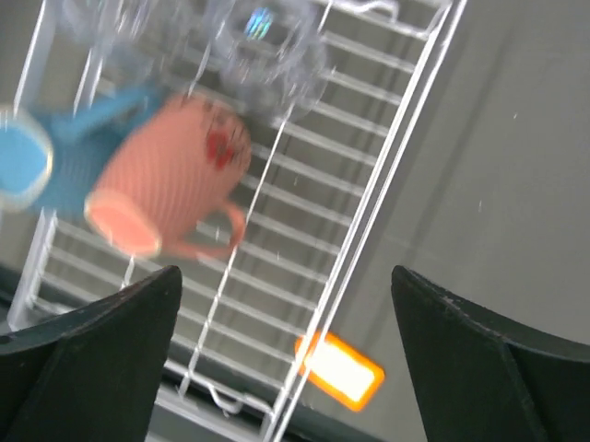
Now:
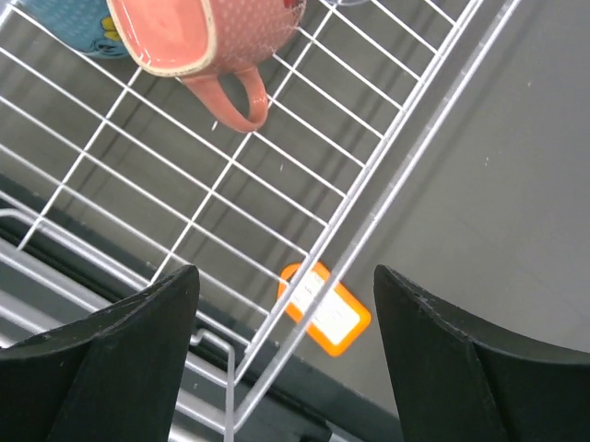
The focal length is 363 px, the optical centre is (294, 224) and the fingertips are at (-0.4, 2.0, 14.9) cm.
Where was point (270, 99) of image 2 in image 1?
[246, 219]
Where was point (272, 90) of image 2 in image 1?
[246, 211]
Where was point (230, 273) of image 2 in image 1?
[250, 358]
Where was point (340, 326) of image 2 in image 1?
[357, 385]
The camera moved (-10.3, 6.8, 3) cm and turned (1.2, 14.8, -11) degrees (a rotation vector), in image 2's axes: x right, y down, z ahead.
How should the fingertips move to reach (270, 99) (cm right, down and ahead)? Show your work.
Same point in image 1: (246, 219)
Lens distortion: small
With the camera's turn undone = (246, 219) rotated by (-1.2, -14.8, 11) degrees = (147, 207)
Parallax in x = 147 - 270 = -123 px
Pixels from centre = 147 - 294 = -147 px
Depth = (focal length * move right - pixels from centre * move ahead) / parallax = (363 * (-10.3) - (-147) * 3) / (-123) = (-3738.9 - (-441)) / (-123) = -3297.9 / (-123) = 26.8 cm
Right of the camera = (x - centre x) * depth / focal length = (270 - 294) * 26.8 / 363 = -1.8 cm
Down from the camera = (y - centre y) * depth / focal length = (99 - 224) * 26.8 / 363 = -9.2 cm
From the fingertips = (right, down, depth) - fingertips = (-1.8, -9.2, 26.8) - (-0.4, 2.0, 14.9) = (-1.4, -11.2, 11.9) cm
Between the fingers? no
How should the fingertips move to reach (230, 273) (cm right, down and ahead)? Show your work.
Same point in image 1: (250, 358)
Lens distortion: small
With the camera's turn undone = (250, 358) rotated by (-1.2, -14.8, 11) degrees = (120, 356)
Parallax in x = 120 - 230 = -110 px
Pixels from centre = 120 - 294 = -174 px
Depth = (focal length * move right - pixels from centre * move ahead) / parallax = (363 * (-10.3) - (-174) * 3) / (-110) = (-3738.9 - (-522)) / (-110) = -3216.9 / (-110) = 29.2 cm
Right of the camera = (x - centre x) * depth / focal length = (230 - 294) * 29.2 / 363 = -5.1 cm
Down from the camera = (y - centre y) * depth / focal length = (273 - 224) * 29.2 / 363 = 3.9 cm
From the fingertips = (right, down, depth) - fingertips = (-5.1, 3.9, 29.2) - (-0.4, 2.0, 14.9) = (-4.7, 1.9, 14.3) cm
Between the fingers? no
